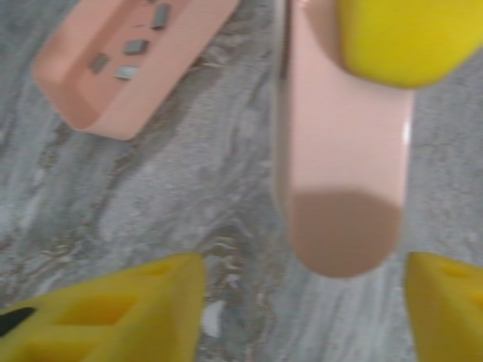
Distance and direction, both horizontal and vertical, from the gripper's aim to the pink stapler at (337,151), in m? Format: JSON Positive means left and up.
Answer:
{"left_m": -0.01, "up_m": 0.04}
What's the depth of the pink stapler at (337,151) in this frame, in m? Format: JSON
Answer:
{"value_m": 0.07}
